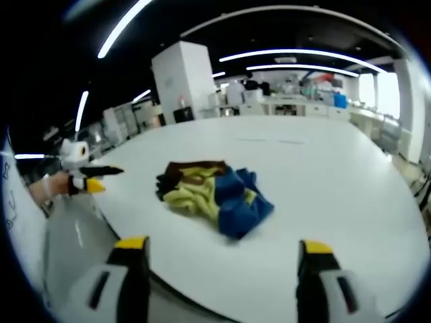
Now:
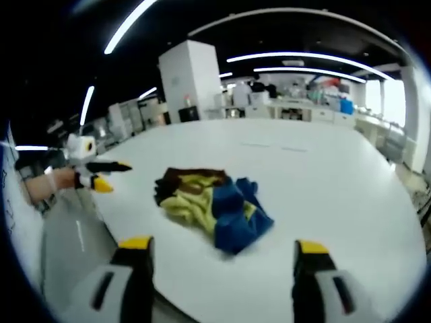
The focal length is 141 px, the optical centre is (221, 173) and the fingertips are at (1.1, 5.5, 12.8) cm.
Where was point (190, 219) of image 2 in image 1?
[194, 208]
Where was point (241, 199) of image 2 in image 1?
[242, 186]
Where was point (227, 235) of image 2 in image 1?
[230, 221]
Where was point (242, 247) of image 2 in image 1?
[246, 232]
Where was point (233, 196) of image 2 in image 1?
[234, 184]
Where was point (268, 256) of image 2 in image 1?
[271, 240]
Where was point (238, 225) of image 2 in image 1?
[240, 210]
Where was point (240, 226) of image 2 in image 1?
[241, 212]
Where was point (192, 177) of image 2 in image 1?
[193, 170]
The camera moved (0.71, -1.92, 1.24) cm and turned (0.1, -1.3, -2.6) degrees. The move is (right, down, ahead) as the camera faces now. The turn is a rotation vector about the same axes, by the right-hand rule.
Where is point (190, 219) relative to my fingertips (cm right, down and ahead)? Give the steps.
Same point in image 1: (194, 208)
Lens distortion: too large to triangulate
Estimated depth: about 26.2 cm
Right of the camera: about -5.9 cm
Down from the camera: about 8.9 cm
Offset = (right, down, depth) - fingertips = (-5.9, 8.9, 26.2) - (1.1, 5.5, 12.8) = (-7.0, 3.4, 13.4) cm
Between the fingers? no
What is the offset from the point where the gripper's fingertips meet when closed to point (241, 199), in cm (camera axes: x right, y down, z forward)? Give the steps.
Same point in image 1: (242, 186)
Lens distortion: small
Corrected for the turn = (242, 186) rotated by (-0.1, 1.3, 2.6) degrees = (245, 187)
Parallax in y = 187 - 199 = -12 px
Pixels from centre = 187 - 173 = 14 px
Depth = (focal length * move down - pixels from centre * move ahead) / parallax = (141 * (-1.92) - 14 * 1.24) / (-12) = (-270.72 - 17.36) / (-12) = -288.08 / (-12) = 24.0 cm
Right of the camera: about 3.6 cm
Down from the camera: about 4.4 cm
Offset = (right, down, depth) - fingertips = (3.6, 4.4, 24.0) - (1.1, 5.5, 12.8) = (2.5, -1.1, 11.2) cm
Between the fingers? no
